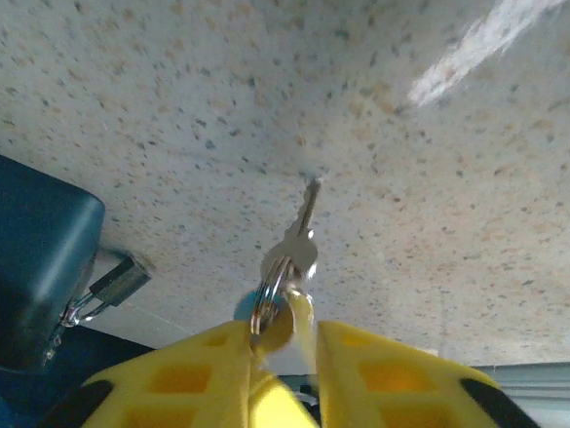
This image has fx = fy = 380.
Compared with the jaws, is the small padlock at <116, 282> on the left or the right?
left
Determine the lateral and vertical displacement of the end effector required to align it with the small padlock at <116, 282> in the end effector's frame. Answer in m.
left 0.095m, down 0.069m
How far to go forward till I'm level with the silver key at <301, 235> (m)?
0.019m
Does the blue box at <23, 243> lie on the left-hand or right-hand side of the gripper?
left
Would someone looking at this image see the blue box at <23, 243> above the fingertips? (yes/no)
yes
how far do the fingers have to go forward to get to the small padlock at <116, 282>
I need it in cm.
10.7cm
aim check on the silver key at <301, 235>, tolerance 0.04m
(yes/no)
yes
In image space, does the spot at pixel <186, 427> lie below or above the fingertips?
below
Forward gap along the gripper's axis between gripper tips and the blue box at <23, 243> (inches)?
2.3in
